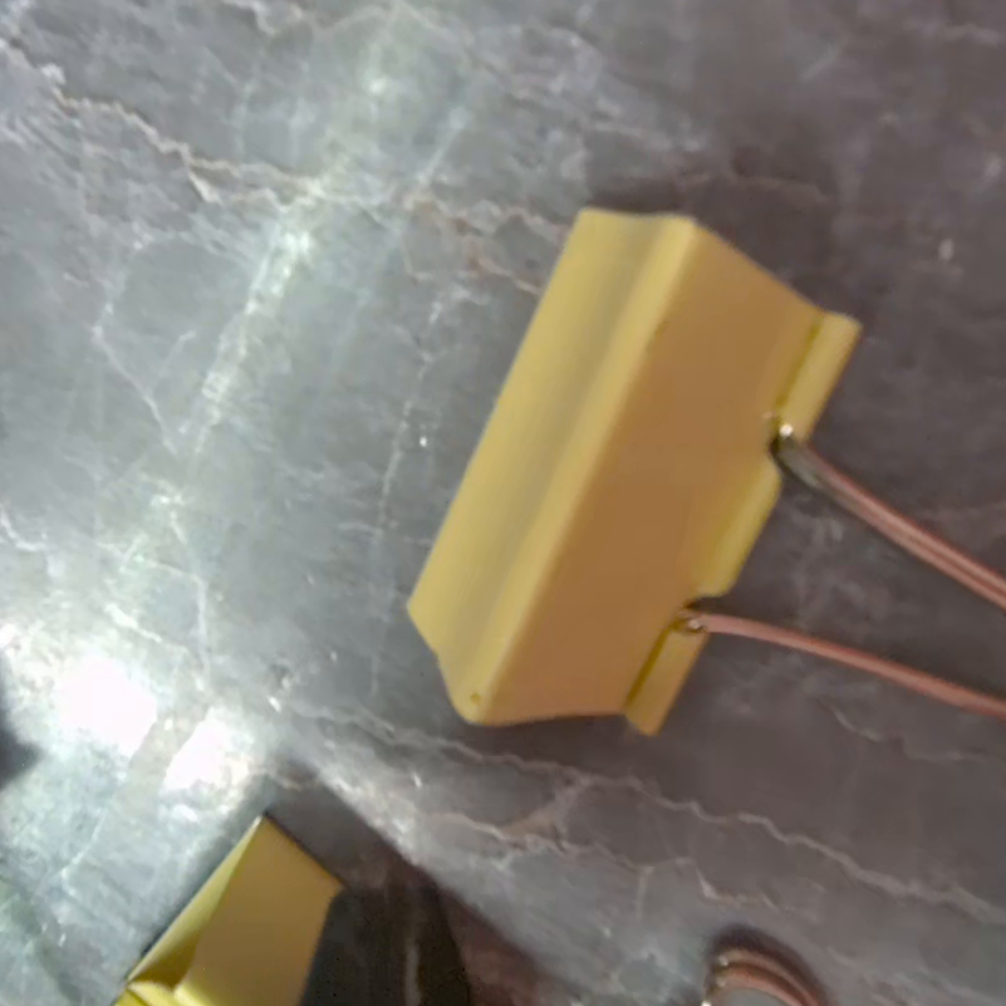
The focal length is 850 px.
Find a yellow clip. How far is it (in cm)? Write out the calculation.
Location: (616, 492)
Edge pixels: (501, 724), (732, 247)
Size in pixels = sqrt((732 - 501)^2 + (724 - 247)^2) = 530 px
Actual size: about 5.2 cm
Depth = focal length * actual size / size in pixels = 850 * 5.2 / 530 = 8.3 cm
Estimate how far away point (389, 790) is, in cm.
11.6
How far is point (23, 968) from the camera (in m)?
0.128
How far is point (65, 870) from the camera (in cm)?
12.4
